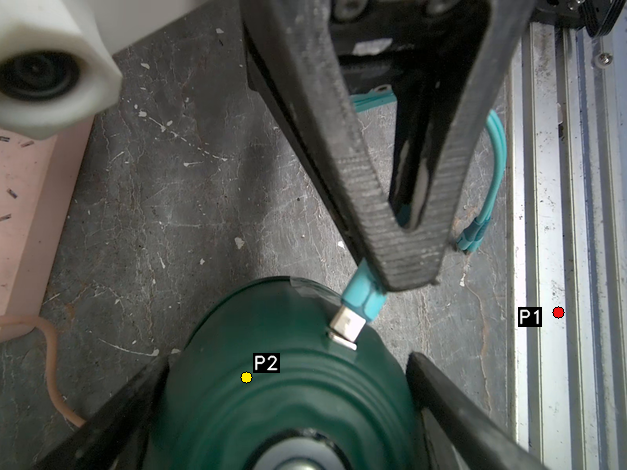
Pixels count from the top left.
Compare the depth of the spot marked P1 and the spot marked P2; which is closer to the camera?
the spot marked P2

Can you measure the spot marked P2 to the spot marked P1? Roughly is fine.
24 centimetres

